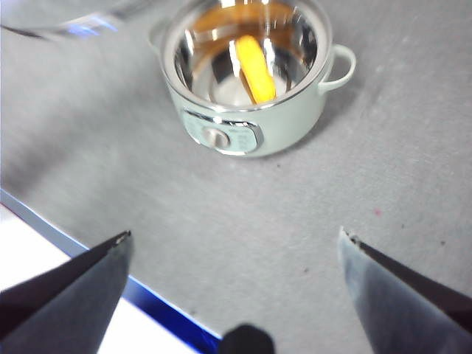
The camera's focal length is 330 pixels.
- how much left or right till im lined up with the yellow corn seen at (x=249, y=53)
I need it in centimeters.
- right 1.3 cm
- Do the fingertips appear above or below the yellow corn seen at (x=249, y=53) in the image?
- below
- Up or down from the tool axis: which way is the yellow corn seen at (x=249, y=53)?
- up
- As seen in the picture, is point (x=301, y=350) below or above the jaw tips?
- below
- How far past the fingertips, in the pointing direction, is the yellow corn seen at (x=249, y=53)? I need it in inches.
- 16.5 in
